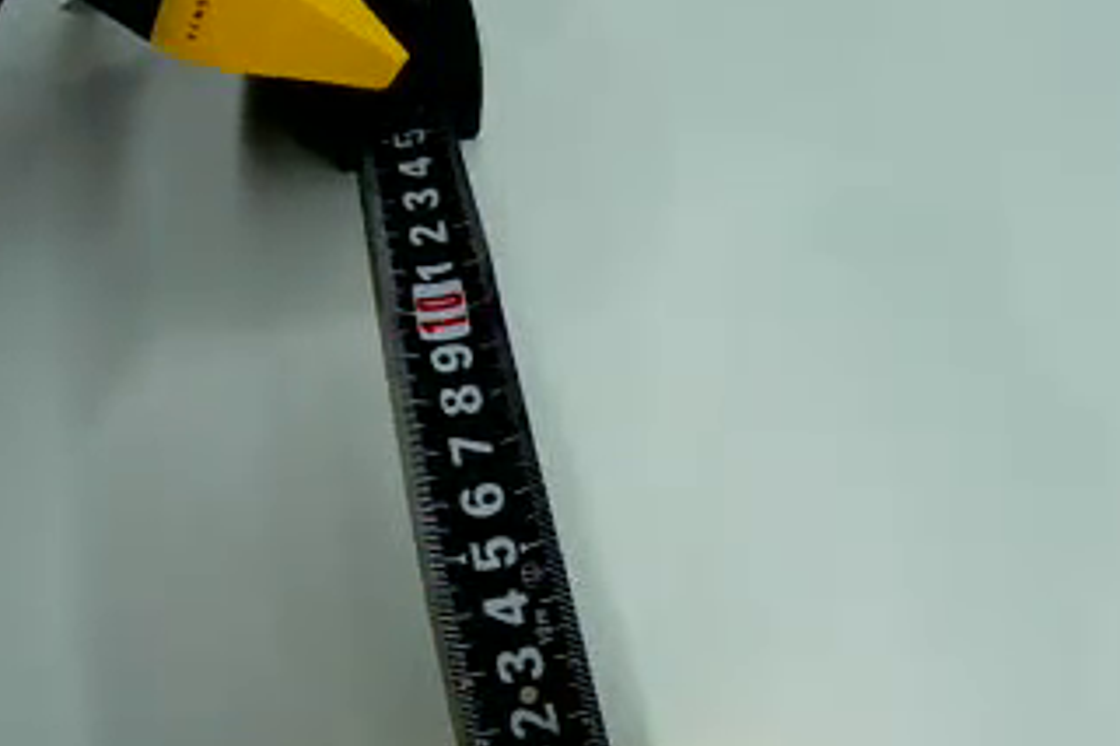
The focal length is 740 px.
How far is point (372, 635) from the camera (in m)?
0.138
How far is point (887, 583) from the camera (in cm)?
13.4
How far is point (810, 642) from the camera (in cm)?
13.2
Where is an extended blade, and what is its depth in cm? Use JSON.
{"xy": [477, 485], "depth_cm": 12.4}
